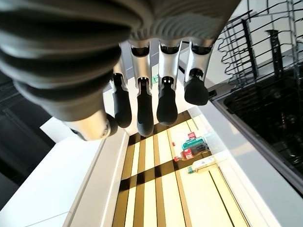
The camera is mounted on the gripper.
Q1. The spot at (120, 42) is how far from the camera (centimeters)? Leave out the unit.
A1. 6.5

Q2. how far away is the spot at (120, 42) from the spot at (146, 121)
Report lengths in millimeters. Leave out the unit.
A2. 82

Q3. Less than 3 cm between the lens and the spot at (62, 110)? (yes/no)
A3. no

